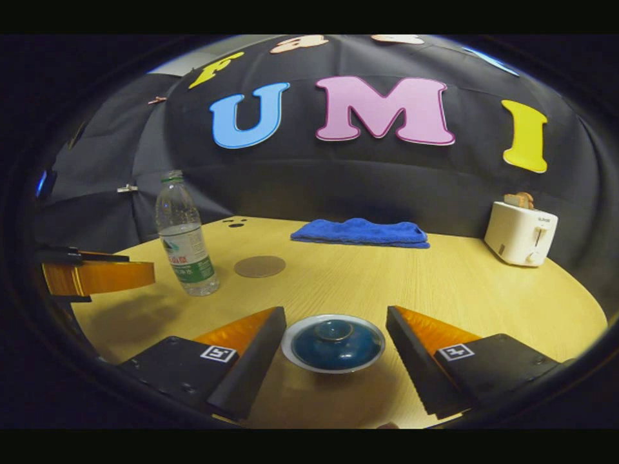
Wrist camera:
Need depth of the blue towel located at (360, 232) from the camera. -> Approx. 56.5 cm.
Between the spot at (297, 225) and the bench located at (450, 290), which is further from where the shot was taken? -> The spot at (297, 225).
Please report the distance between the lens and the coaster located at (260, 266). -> Approx. 40.6 cm.
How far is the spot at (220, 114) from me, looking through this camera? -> Approx. 64.4 cm.
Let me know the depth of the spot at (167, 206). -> Approx. 24.0 cm.
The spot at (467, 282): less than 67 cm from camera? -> Yes.
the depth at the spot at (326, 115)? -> Approx. 52.5 cm.
